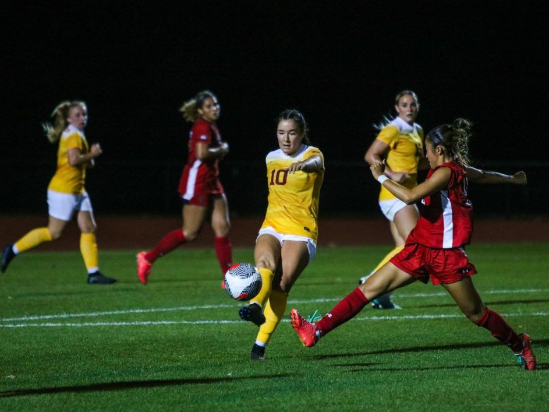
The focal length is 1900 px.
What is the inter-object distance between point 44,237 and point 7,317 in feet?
22.8

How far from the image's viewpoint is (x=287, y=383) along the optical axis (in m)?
12.0

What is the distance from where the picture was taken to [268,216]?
47.1 ft

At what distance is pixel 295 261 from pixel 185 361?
108 cm

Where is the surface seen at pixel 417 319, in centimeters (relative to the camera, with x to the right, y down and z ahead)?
(139, 110, 1845)

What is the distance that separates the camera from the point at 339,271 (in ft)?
99.1

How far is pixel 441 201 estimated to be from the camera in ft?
43.0

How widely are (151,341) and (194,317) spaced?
3.09 meters

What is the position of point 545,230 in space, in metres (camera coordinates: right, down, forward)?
(8.65, 0.78, 60.52)

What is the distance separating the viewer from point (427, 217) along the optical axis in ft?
43.2

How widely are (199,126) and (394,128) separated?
4837 mm

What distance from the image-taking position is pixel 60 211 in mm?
25551

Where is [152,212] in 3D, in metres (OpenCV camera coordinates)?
(-4.37, 0.25, 67.93)

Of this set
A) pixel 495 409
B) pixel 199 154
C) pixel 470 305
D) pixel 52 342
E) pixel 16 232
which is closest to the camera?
pixel 495 409

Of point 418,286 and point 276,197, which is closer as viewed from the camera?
point 276,197

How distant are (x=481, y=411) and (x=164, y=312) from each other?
9.52m

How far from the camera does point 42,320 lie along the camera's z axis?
18320 mm

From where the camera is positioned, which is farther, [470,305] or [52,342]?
[52,342]

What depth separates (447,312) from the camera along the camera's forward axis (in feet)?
64.3

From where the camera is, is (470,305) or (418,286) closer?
(470,305)

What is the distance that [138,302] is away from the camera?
21.3 metres

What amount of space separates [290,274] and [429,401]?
123 inches

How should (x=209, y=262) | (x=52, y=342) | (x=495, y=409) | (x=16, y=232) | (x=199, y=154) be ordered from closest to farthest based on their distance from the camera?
(x=495, y=409), (x=52, y=342), (x=199, y=154), (x=209, y=262), (x=16, y=232)
